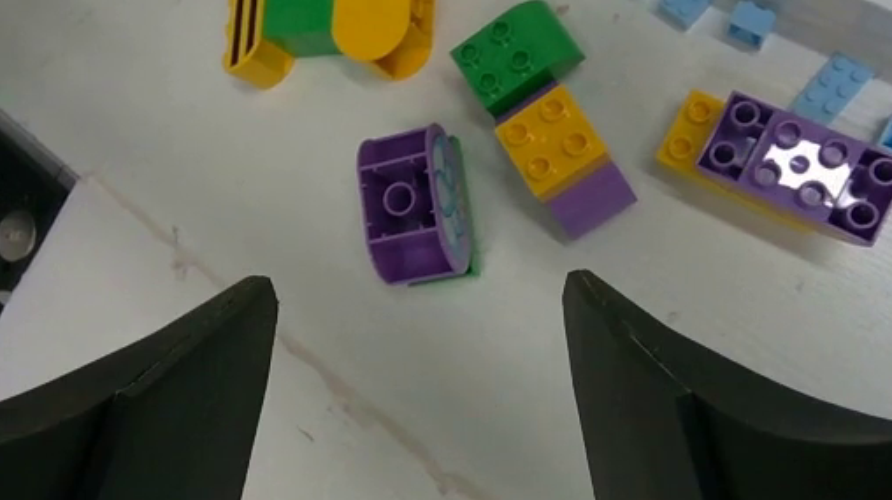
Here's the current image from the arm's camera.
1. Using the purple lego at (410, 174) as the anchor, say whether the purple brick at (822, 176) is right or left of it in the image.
right
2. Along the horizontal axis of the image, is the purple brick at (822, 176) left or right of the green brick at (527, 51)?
right
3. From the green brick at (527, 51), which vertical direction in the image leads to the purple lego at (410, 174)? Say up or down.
down
